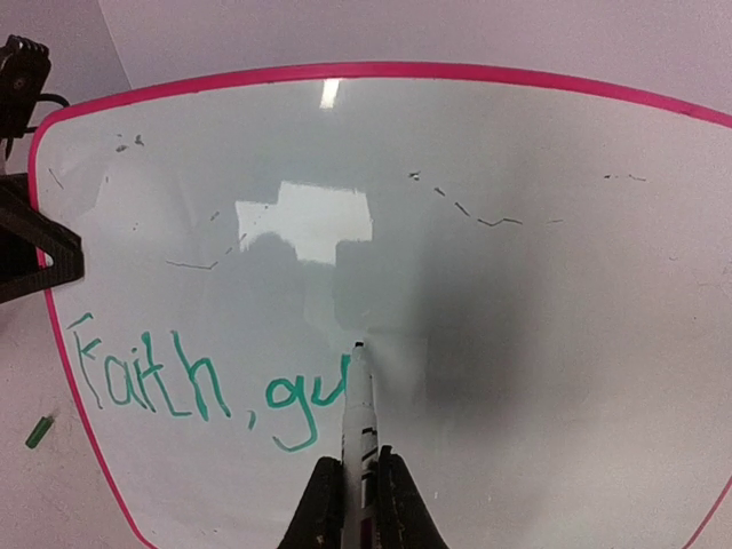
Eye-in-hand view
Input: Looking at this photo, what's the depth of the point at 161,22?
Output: 535 mm
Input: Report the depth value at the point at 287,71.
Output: 124 mm
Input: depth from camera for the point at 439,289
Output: 141 mm
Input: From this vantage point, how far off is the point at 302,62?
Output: 521 mm
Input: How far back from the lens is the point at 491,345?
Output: 145 mm
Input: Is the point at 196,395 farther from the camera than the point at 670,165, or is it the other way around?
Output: the point at 196,395
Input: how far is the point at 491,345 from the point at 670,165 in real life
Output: 104 mm
